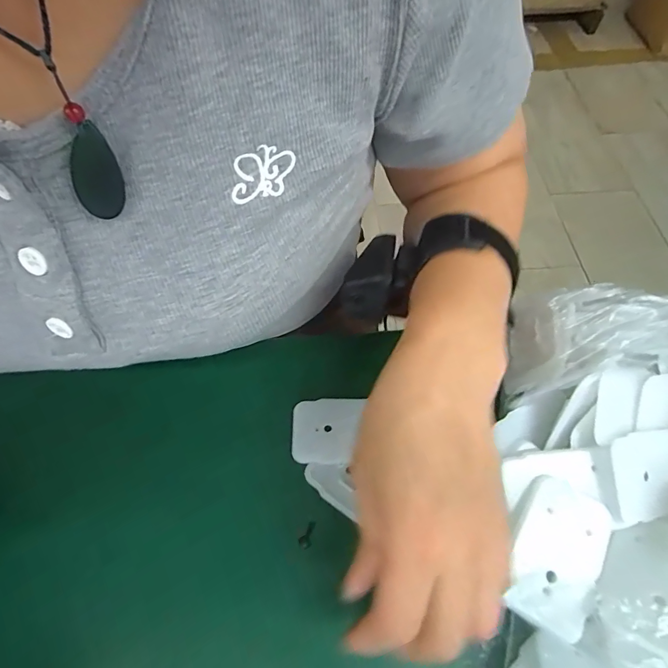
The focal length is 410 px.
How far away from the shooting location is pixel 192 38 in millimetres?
126

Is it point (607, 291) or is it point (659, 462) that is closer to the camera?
point (659, 462)

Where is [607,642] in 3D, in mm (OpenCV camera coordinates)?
(123, 138, 184)

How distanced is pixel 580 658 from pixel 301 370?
0.236 meters

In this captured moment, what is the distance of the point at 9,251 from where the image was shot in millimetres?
161

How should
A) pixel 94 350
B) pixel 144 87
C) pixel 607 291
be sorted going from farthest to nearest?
pixel 607 291 > pixel 94 350 > pixel 144 87

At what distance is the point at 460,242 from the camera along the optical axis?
0.735 feet

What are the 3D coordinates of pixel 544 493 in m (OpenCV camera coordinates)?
(0.111, 0.084, 0.217)

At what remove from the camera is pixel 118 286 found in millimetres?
176

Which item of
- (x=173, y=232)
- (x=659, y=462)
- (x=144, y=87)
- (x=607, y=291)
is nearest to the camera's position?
(x=144, y=87)

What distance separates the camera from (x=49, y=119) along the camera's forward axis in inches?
5.36

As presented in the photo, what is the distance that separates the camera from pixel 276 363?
337mm

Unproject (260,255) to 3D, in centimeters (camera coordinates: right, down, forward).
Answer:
(-3.4, -3.6, 18.7)

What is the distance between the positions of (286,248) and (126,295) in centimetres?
7.3

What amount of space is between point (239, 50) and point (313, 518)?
237mm

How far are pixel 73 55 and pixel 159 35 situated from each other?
0.094ft

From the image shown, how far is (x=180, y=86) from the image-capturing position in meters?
0.133

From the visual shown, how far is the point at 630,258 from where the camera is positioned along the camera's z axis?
133.0 cm

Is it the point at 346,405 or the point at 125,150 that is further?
the point at 346,405

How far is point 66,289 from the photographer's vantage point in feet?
0.557

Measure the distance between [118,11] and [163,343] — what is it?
0.125 metres

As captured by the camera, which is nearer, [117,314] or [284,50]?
[284,50]
